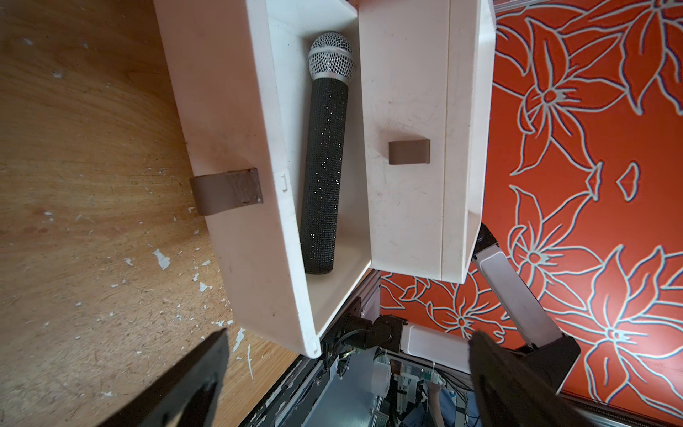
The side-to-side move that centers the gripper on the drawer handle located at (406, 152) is 2.3 in right.
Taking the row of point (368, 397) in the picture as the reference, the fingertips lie above it.
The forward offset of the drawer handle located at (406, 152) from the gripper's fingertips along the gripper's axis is 6.1 in.
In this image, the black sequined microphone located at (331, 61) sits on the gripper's left.
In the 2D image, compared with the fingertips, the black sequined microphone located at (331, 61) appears higher.
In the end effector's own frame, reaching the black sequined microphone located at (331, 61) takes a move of 0.5 in left, 4.0 in up and 8.1 in forward.
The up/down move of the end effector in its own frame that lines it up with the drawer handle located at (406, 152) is 1.2 in up.
